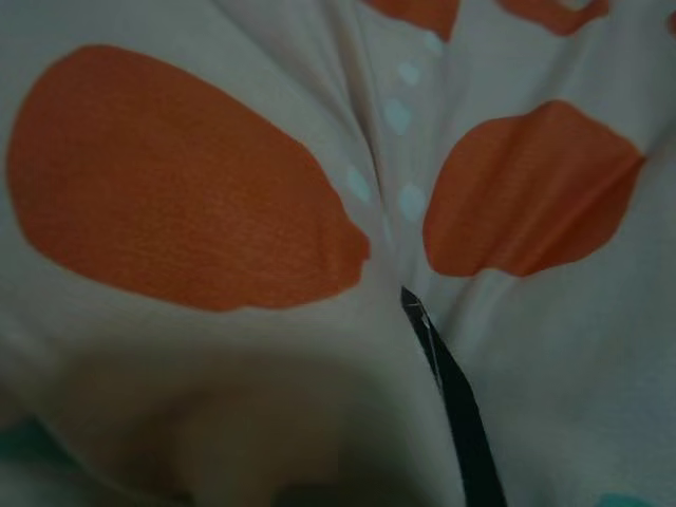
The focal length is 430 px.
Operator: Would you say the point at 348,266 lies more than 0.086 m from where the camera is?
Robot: No
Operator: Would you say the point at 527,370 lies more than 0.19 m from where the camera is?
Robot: No
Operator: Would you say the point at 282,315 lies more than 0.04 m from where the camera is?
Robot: Yes
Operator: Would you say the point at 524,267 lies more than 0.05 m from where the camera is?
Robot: Yes
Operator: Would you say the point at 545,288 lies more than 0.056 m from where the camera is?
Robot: Yes
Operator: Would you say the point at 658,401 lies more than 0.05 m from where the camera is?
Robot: Yes
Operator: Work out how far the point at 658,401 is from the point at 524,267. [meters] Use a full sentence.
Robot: Measured point to point, the point at 658,401 and the point at 524,267 are 0.033 m apart.
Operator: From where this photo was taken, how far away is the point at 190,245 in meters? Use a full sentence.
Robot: From the viewpoint of this photo, the point at 190,245 is 0.060 m away.
